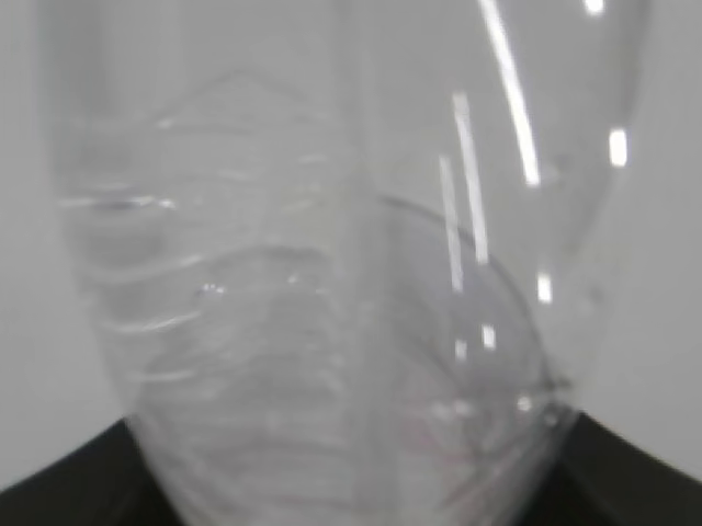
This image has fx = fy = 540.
Q: the camera and pixel (661,191) less than 20 centimetres apart?
A: Nope
Q: the camera and pixel (650,336) less than 40 centimetres apart?
A: Yep
Q: the camera and pixel (649,426) less than 40 centimetres apart?
A: Yep
Q: the camera and pixel (12,380) less than 17 centimetres apart?
A: Nope
Q: the camera and pixel (654,425) less than 60 centimetres apart?
A: Yep
Q: the camera and pixel (657,293) less than 40 centimetres apart?
A: Yep
